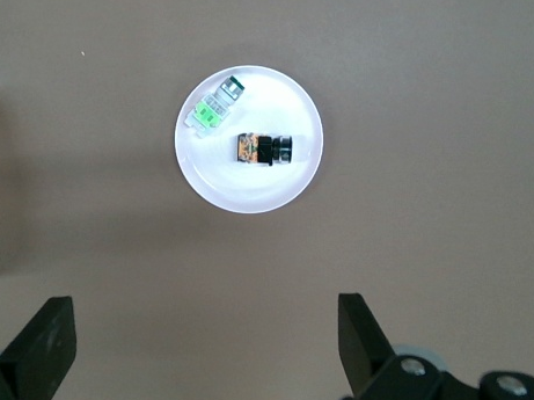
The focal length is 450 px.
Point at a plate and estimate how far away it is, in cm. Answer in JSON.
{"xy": [275, 108], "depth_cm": 56.8}
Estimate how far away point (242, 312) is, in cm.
59.8
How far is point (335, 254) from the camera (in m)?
0.58
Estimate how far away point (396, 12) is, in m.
0.56
